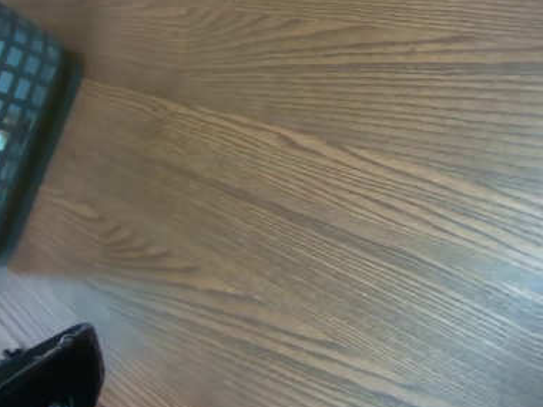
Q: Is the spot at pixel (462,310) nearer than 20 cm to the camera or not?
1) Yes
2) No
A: 2)
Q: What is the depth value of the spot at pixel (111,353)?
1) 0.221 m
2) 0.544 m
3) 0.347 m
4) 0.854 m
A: 2)
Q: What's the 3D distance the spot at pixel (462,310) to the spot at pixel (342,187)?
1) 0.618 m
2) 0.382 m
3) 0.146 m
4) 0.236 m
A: 3)
